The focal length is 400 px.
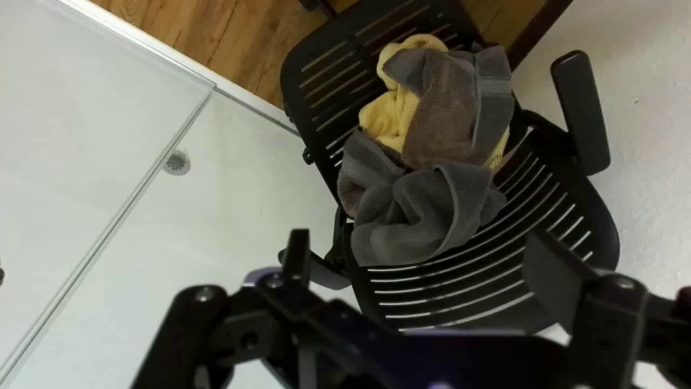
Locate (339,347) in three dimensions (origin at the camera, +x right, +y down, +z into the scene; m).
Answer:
(-0.002, 0.032, 0.083)

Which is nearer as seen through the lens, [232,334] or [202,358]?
[202,358]

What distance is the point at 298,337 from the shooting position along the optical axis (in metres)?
0.097

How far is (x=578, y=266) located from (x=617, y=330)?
43 mm

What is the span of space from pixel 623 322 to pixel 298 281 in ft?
0.273

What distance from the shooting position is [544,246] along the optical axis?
145 mm

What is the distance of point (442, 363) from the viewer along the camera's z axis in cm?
8.0

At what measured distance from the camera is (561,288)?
5.28 inches

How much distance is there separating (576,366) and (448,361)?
2.4 cm

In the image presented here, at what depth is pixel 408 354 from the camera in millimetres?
79

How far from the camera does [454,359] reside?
0.284 ft

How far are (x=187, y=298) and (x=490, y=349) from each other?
0.253ft

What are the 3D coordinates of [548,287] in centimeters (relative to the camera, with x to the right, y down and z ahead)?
(7.2, 3.3, 14.2)

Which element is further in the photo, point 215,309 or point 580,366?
point 215,309

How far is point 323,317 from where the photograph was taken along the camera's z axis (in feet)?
0.302

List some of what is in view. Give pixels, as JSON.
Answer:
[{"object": "black chair", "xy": [583, 227]}, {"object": "door glass", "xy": [70, 119]}]

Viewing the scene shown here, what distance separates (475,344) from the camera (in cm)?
9.3
